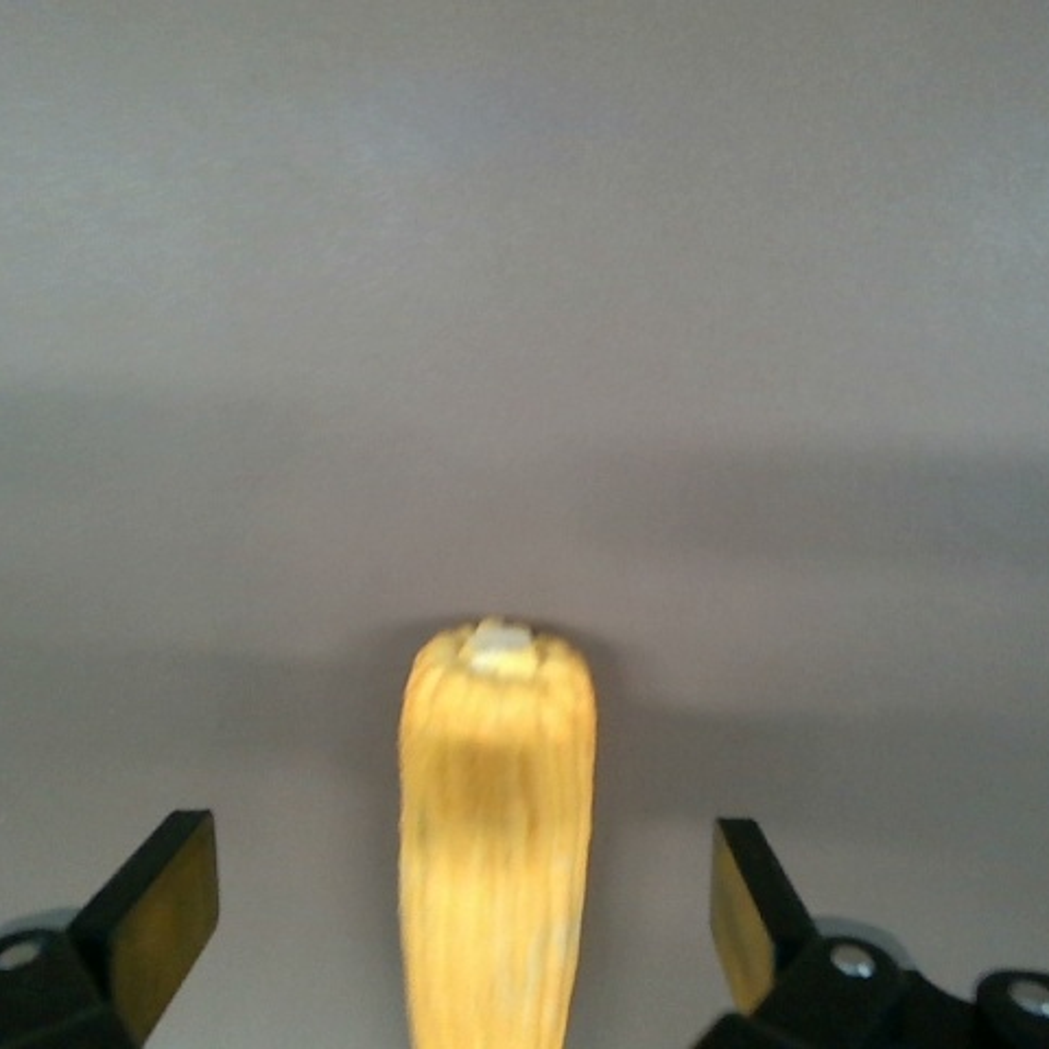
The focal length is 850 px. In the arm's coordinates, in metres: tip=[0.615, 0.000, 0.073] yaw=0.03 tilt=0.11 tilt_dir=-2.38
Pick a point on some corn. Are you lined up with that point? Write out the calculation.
Corn: at (501, 698)
Spot straight below the gripper: (493, 748)
Error right in the picture ~ 0.002 m
Error up in the picture ~ 0.011 m
Picture right, in the arm's axes = (cos(yaw), sin(yaw)) = (cos(0.03), sin(0.03)) = (1.000, 0.030)
Picture up, in the arm's axes = (-sin(yaw), cos(yaw)) = (-0.030, 1.000)
Move = error right * picture right + error up * picture up = 0.002 * (1.000, 0.030) + 0.011 * (-0.030, 1.000) = (0.002, 0.011) m
New position = tip + move = (0.615, 0.000) + (0.002, 0.011) = (0.617, 0.011) m
Length of the move = sqrt(0.002**2 + 0.011**2) = 0.011 m
Lined up (within 0.02 m)? 0.011 < 0.02, so yes
